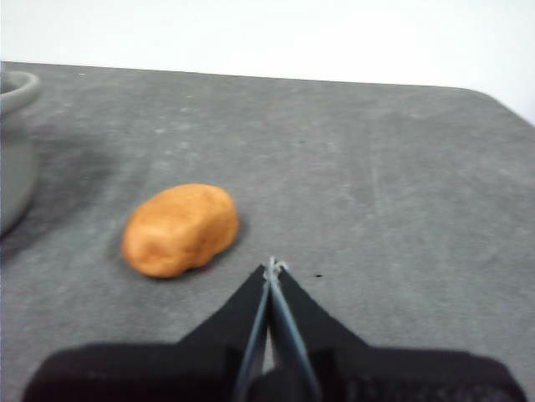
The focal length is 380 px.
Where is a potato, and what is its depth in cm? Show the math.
Position in the image: (181, 229)
Opposite edges: (122, 251), (236, 207)
Apparent size = √((236 − 122)² + (251 − 207)²) = 122 px
Physical size ≈ 8.9 cm
Depth = focal length × physical size ÷ apparent size = 380 × 8.9 ÷ 122 = 27.7 cm
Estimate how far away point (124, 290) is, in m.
0.27
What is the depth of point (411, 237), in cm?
33.9
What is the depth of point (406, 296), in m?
0.28
